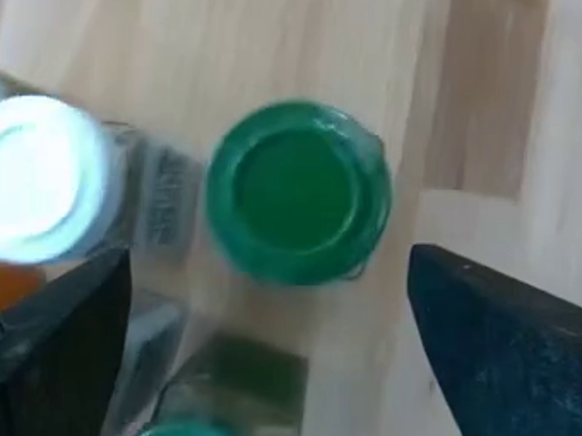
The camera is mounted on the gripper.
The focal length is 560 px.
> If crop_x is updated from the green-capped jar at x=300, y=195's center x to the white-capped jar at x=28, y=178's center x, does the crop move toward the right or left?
left
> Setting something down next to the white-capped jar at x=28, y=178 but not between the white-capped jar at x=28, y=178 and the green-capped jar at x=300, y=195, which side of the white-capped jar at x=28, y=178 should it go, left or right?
left
